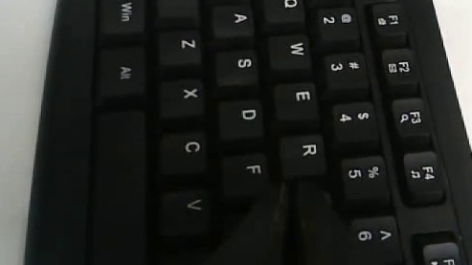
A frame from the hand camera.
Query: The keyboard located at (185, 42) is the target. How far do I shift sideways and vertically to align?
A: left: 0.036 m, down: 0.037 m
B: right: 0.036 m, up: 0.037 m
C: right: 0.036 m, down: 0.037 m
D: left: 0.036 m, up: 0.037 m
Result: D: left: 0.036 m, up: 0.037 m
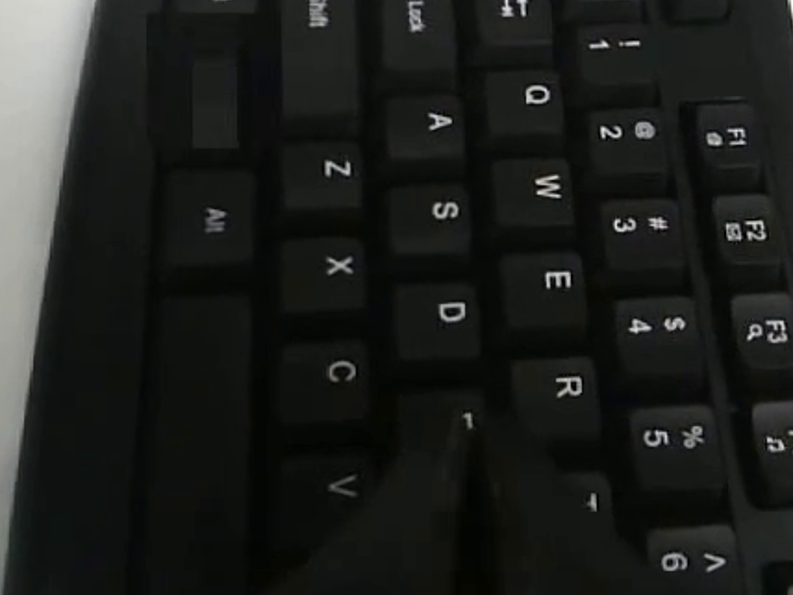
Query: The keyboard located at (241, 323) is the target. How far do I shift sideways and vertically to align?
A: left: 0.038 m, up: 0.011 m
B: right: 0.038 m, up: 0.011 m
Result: A: left: 0.038 m, up: 0.011 m
